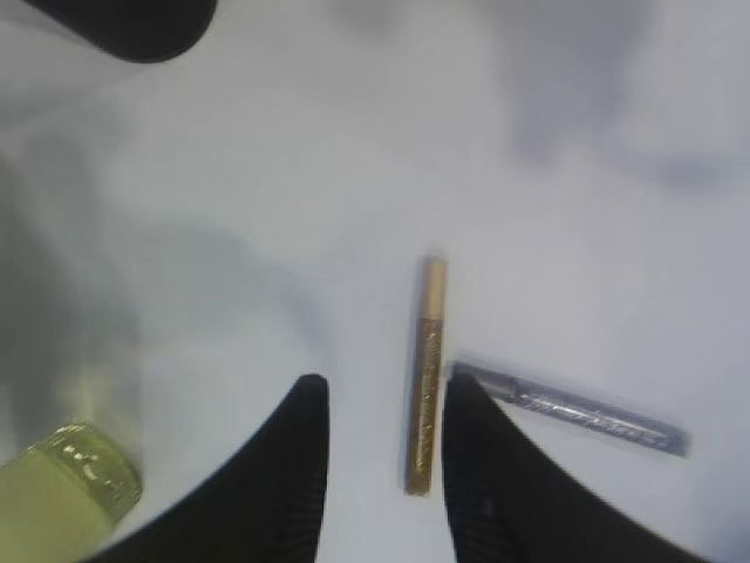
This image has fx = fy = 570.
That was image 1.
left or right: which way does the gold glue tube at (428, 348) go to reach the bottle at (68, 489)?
Left.
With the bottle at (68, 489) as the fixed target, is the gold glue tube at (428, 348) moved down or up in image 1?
Down.
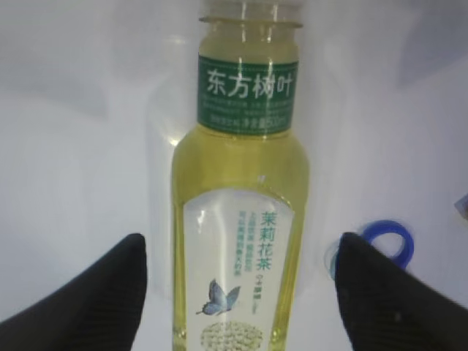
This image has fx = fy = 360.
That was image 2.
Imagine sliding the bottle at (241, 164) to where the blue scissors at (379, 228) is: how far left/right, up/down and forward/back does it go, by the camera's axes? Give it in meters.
Right 0.083 m; down 0.038 m; forward 0.076 m.
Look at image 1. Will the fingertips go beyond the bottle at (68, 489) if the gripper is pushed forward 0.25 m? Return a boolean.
True
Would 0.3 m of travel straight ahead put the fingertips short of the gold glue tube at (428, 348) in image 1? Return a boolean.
False
